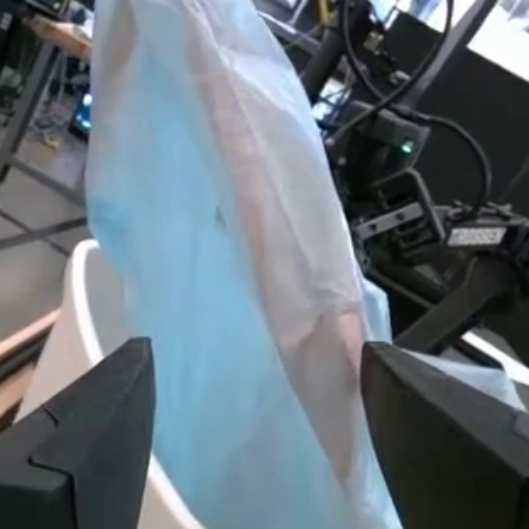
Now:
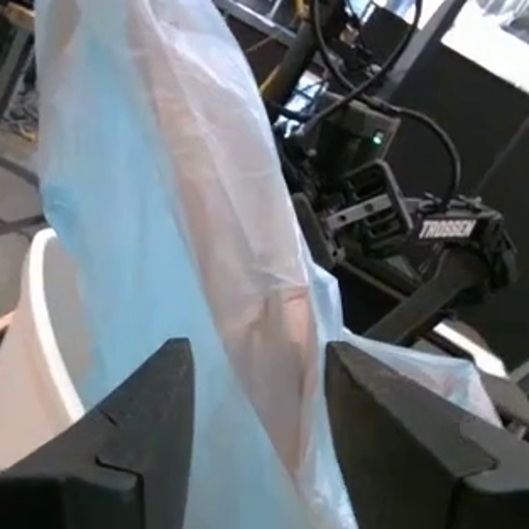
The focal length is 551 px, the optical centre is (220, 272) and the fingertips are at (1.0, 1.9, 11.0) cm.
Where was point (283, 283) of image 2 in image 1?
[338, 298]
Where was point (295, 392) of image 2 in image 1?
[343, 404]
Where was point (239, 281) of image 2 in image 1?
[296, 297]
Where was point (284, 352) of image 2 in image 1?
[337, 364]
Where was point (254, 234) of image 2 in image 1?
[311, 251]
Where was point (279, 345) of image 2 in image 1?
[332, 358]
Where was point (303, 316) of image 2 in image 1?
[355, 330]
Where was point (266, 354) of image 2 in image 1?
[319, 366]
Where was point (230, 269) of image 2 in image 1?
[288, 285]
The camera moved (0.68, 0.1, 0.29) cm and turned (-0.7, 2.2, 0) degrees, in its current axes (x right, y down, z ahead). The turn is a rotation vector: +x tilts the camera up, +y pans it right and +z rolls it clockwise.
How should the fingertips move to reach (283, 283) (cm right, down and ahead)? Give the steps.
In image 1: (338, 298)
Lens distortion: small
Corrected for the turn = (338, 298) rotated by (0.7, -2.2, 0) degrees = (316, 291)
Parallax in x = 316 − 283 = 33 px
Pixels from centre = 316 − 220 = 96 px
Depth = (focal length × move right − pixels from centre × move ahead) ÷ parallax = (551 × 0.68 − 96 × 0.29) ÷ 33 = (374.68 − 27.84) ÷ 33 = 346.84 ÷ 33 = 10.5 cm
Right of the camera = (x − centre x) × depth ÷ focal length = (283 − 220) × 10.5 ÷ 551 = 1.2 cm
Down from the camera = (y − centre y) × depth ÷ focal length = (283 − 272) × 10.5 ÷ 551 = 0.2 cm
From the fingertips = (right, down, depth) − fingertips = (1.2, 0.2, 10.5) − (1.0, 1.9, 11.0) = (0.2, -1.7, -0.5) cm
Is that point where the fingertips would close? maybe
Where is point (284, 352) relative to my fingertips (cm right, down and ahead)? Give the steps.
In image 1: (337, 364)
Lens distortion: small
Corrected for the turn = (337, 364) rotated by (0.7, -2.2, 0) degrees = (315, 356)
Parallax in x = 315 − 284 = 31 px
Pixels from centre = 315 − 220 = 95 px
Depth = (focal length × move right − pixels from centre × move ahead) ÷ parallax = (551 × 0.68 − 95 × 0.29) ÷ 31 = (374.68 − 27.55) ÷ 31 = 347.13 ÷ 31 = 11.2 cm
Right of the camera = (x − centre x) × depth ÷ focal length = (284 − 220) × 11.2 ÷ 551 = 1.3 cm
Down from the camera = (y − centre y) × depth ÷ focal length = (352 − 272) × 11.2 ÷ 551 = 1.6 cm
From the fingertips = (right, down, depth) − fingertips = (1.3, 1.6, 11.2) − (1.0, 1.9, 11.0) = (0.3, -0.3, 0.2) cm
Is that point where the fingertips would close? yes
